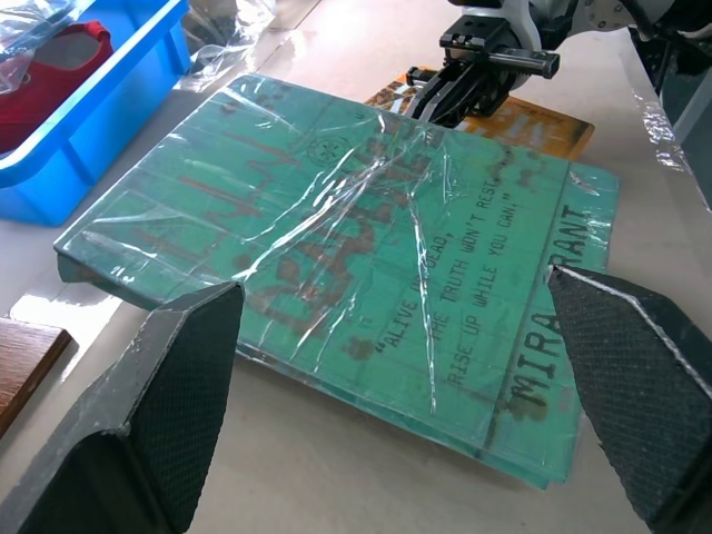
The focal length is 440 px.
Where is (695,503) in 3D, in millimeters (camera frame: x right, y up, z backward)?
(48, -33, -61)

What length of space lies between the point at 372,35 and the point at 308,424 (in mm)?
469

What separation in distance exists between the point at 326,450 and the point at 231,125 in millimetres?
201

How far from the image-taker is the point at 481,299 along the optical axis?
0.192m

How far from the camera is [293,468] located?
0.187 meters

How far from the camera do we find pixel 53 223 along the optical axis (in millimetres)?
290

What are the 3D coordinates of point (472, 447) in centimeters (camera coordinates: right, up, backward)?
(4.1, -6.4, -15.5)

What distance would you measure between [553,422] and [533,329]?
39mm

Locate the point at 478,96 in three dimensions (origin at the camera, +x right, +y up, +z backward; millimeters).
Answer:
(86, 121, -306)

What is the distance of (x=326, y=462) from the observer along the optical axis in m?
0.189

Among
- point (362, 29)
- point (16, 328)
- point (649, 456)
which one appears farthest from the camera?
point (362, 29)

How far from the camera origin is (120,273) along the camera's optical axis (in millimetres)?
209

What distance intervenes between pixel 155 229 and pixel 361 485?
15.7 cm

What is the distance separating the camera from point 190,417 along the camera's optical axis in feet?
0.234

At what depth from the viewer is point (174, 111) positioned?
0.389m

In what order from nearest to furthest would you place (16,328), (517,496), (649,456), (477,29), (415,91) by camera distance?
(649,456) → (517,496) → (16,328) → (477,29) → (415,91)

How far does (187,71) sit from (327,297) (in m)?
0.333

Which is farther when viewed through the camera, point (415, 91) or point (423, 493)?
point (415, 91)

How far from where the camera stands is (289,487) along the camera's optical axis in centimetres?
18.2

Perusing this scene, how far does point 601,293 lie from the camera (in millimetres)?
79

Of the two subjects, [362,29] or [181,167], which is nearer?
[181,167]

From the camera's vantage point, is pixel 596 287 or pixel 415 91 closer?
pixel 596 287

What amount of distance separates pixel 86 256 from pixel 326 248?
0.119m
